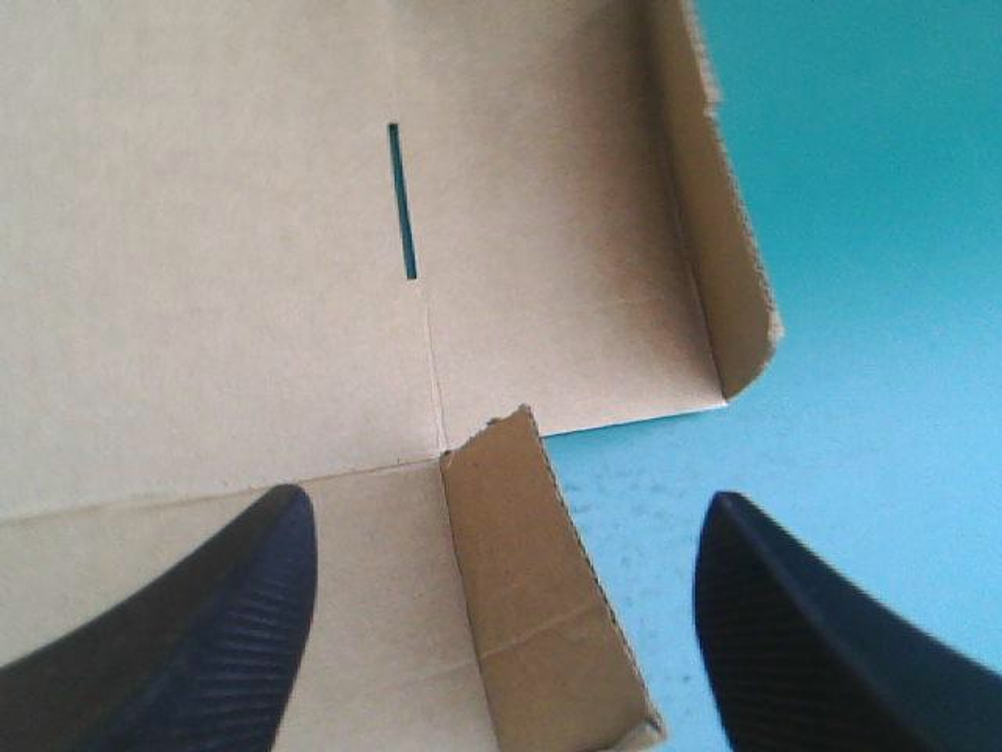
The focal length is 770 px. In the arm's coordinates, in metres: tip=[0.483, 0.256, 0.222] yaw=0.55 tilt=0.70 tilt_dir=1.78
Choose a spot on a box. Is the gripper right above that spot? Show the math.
Box: pixel (235, 180)
Going straight down, the gripper lands at: (382, 557)
Error right in the image ≈ -0.059 m
Error up in the image ≈ 0.123 m
Image right, in the arm's axes = (cos(yaw), sin(yaw)) = (cos(0.55), sin(0.55)) = (0.853, 0.523)
Image up, in the arm's axes = (-sin(yaw), cos(yaw)) = (-0.523, 0.853)
Move = error right × image right + error up × image up = -0.059 × (0.853, 0.523) + 0.123 × (-0.523, 0.853) = (-0.115, 0.074) m
Target = tip + move = (0.483, 0.256) + (-0.115, 0.074) = (0.368, 0.330) m
Length of the move = √((-0.115)² + 0.074²) = 0.137 m
Lined up (within 0.02 m)? 0.137 ≥ 0.02, so no
